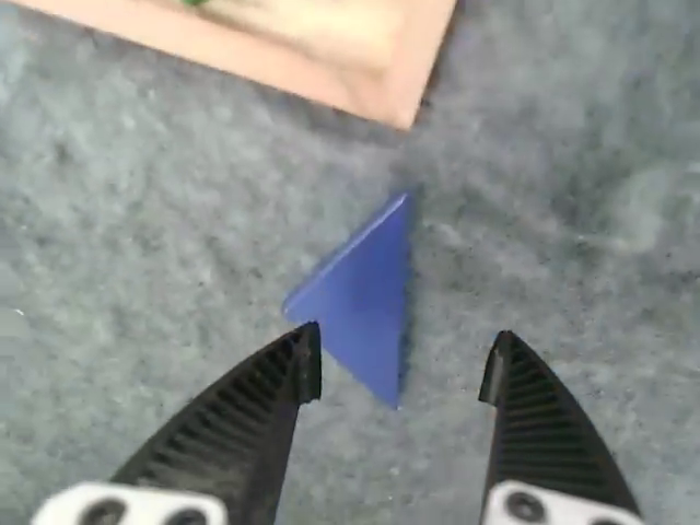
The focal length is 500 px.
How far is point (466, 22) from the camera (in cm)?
12.5
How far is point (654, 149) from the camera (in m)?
0.134
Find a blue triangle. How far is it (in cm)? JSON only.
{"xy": [366, 295], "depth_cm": 14.5}
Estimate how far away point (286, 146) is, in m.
0.134
